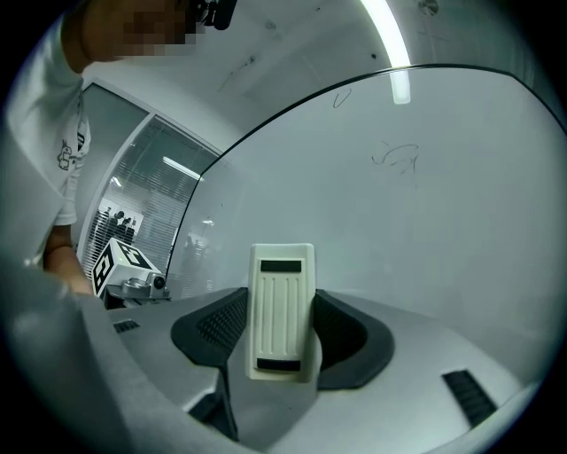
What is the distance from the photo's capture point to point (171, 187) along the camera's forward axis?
100.5 centimetres

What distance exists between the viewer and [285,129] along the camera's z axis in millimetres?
248

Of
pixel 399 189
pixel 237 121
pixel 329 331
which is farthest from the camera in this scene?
pixel 237 121

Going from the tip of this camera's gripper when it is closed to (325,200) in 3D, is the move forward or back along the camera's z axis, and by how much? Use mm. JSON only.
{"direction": "forward", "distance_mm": 31}

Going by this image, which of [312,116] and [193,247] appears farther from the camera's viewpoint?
[193,247]

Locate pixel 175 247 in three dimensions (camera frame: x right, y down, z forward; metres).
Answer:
(-0.462, 0.098, 0.478)

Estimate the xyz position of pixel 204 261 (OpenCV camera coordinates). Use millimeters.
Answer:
(-172, 78, 259)

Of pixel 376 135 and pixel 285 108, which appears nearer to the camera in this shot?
pixel 376 135

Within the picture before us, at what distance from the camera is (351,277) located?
0.321ft

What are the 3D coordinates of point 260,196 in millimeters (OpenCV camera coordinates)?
(-39, -46, 213)

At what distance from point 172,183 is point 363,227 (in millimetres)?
1483

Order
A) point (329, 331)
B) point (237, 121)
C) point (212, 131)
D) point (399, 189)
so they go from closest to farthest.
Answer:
point (329, 331) → point (399, 189) → point (212, 131) → point (237, 121)

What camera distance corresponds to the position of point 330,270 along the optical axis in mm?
110

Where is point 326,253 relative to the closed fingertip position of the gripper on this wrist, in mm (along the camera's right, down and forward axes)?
(46, -27, 11)

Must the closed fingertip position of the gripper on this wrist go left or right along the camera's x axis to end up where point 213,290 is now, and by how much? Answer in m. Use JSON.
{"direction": "left", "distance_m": 0.114}

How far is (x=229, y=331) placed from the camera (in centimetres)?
6.6

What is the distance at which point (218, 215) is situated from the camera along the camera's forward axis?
28.9 cm

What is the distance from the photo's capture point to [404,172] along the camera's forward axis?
95 millimetres

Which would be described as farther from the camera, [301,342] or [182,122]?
[182,122]

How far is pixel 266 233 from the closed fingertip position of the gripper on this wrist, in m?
0.080

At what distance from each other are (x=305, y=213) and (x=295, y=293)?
86 mm

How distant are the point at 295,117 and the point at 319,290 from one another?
0.324 metres

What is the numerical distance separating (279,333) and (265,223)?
131 millimetres

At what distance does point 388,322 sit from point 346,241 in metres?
0.072

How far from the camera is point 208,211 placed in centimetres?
34.1

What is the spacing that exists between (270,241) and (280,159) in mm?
144

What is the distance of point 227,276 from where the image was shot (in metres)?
0.193
